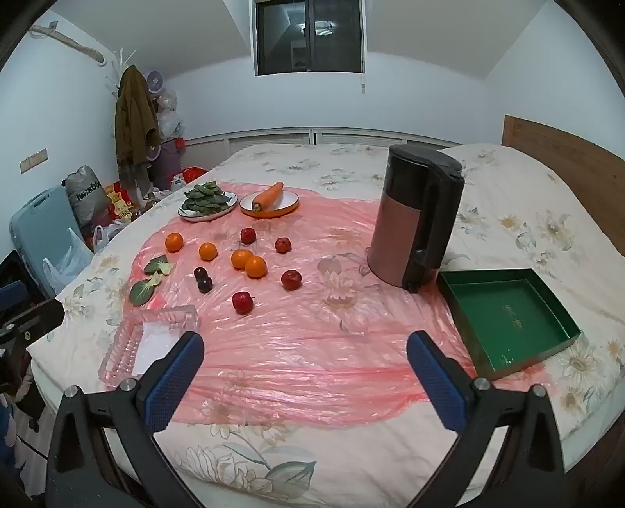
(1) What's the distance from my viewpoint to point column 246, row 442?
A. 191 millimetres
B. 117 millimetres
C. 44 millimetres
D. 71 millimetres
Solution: A
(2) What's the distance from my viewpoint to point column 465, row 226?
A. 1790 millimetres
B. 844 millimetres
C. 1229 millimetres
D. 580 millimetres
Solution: D
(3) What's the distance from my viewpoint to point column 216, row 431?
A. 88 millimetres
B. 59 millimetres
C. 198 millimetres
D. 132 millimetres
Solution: C
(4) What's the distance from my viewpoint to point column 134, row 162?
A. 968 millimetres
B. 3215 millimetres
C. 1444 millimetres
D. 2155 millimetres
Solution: C
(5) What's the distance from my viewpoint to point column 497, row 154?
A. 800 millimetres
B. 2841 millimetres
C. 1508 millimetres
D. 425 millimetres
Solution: A
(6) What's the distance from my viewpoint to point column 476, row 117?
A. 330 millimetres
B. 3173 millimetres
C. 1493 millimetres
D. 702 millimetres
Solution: C
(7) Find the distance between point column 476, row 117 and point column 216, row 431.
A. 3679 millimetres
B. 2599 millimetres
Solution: B
